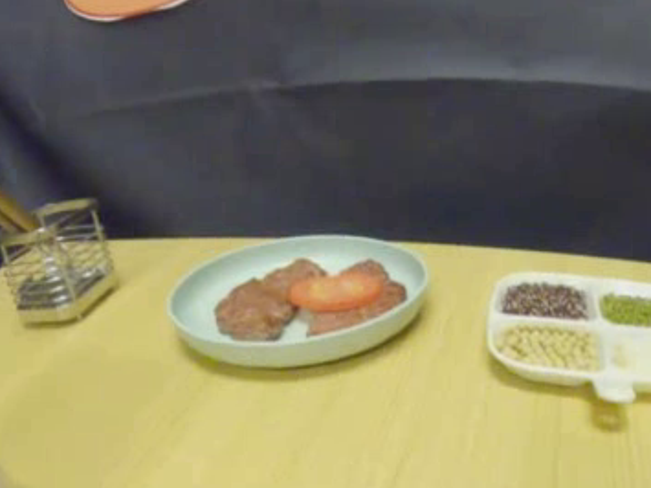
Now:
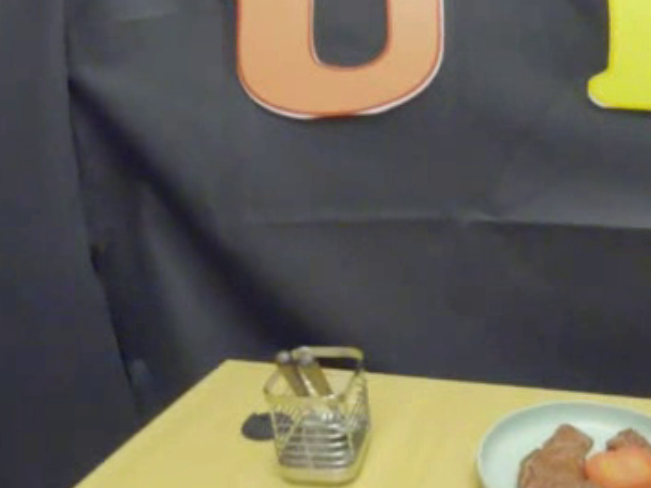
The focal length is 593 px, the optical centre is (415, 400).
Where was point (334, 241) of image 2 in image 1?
[136, 124]
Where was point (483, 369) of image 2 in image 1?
[277, 236]
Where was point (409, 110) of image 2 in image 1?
[206, 0]
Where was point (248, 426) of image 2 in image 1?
[25, 291]
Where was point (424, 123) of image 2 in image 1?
[220, 9]
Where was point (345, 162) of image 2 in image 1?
[145, 51]
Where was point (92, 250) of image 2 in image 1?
out of view
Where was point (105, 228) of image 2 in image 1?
out of view
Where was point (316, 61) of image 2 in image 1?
out of view
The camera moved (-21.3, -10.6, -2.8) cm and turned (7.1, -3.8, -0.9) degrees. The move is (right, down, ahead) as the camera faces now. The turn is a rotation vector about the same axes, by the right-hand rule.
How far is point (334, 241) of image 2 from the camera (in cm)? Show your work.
Same point in image 1: (136, 124)
Lens distortion: too large to triangulate
Depth: about 73.1 cm
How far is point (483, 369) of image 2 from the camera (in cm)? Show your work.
Same point in image 1: (277, 236)
Lens distortion: too large to triangulate
Depth: about 77.7 cm
